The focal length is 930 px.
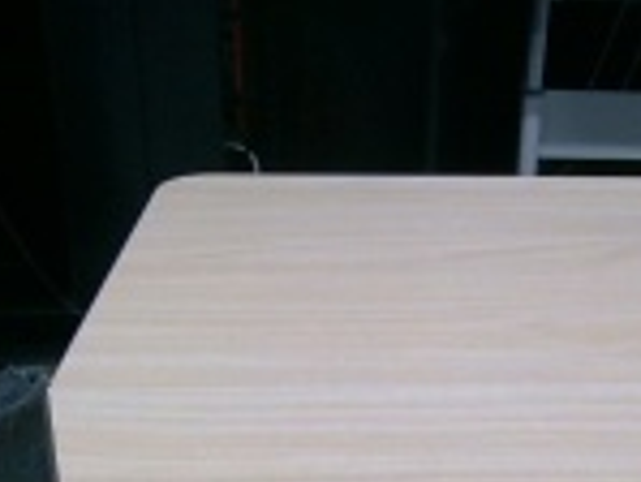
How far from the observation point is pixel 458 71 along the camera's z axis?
193.9cm

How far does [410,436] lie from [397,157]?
1.625m

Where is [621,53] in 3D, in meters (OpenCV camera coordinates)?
(0.643, -0.397, 1.966)

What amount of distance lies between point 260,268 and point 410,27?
4.824 feet

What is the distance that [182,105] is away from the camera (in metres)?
1.471

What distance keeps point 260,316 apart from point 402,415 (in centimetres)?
8.4

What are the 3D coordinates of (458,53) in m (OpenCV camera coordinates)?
(0.285, -0.378, 1.924)

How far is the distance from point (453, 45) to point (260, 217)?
1.558 meters

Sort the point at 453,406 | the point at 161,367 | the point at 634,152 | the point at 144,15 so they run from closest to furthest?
the point at 453,406
the point at 161,367
the point at 144,15
the point at 634,152

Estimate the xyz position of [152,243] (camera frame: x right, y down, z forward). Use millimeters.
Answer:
(-70, 2, 411)

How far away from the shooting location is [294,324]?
33.5 cm

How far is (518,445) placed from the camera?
0.260m

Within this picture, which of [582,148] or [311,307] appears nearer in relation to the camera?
[311,307]

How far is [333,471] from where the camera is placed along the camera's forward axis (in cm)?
25.0

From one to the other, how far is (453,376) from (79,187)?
1287 millimetres

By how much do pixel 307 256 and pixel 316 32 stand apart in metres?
1.451

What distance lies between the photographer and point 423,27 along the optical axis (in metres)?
1.781

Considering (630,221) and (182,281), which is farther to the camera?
(630,221)

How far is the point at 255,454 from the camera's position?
25.9 centimetres

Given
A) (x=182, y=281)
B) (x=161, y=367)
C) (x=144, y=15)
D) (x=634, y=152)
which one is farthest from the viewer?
(x=634, y=152)

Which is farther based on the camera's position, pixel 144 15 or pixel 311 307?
pixel 144 15

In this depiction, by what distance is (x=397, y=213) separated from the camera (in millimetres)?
444

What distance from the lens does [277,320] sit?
338mm
